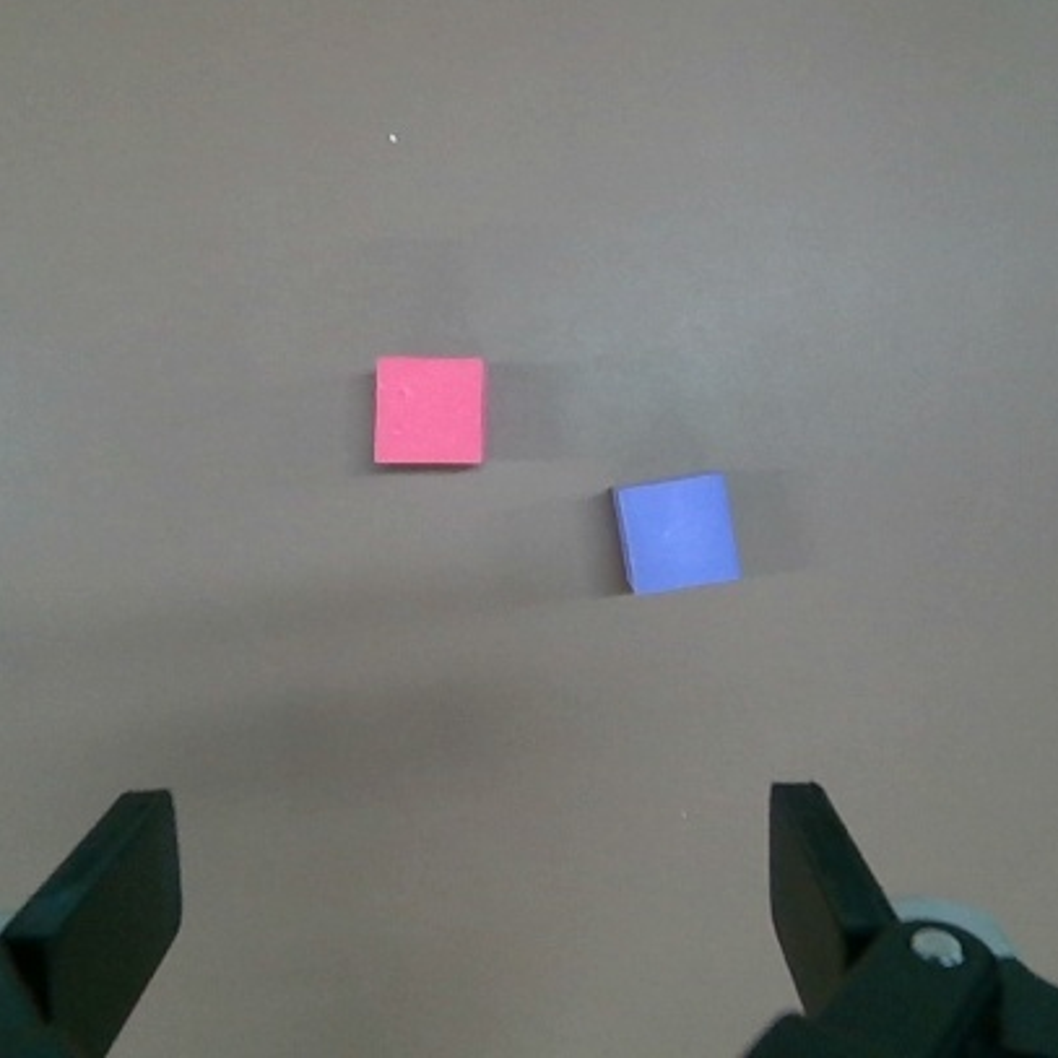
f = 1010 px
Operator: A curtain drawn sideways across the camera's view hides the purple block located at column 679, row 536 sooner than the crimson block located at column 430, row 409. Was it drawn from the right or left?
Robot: right
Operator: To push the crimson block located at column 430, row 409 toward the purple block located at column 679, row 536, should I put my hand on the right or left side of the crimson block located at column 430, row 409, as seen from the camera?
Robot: left
